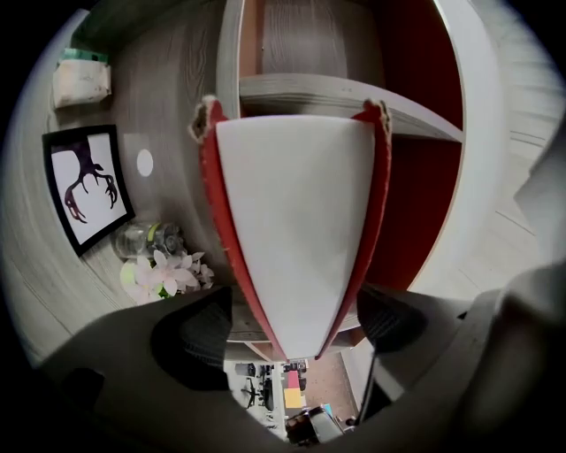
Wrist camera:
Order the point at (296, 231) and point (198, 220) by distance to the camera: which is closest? The point at (296, 231).
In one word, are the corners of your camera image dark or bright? Dark
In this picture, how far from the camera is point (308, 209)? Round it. 4 cm.
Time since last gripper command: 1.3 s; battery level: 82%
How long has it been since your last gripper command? It has been 1.3 s since my last gripper command.
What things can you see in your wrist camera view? Red-and-white object, shelves, framed picture, flowers, glass jar
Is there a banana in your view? No, there isn't
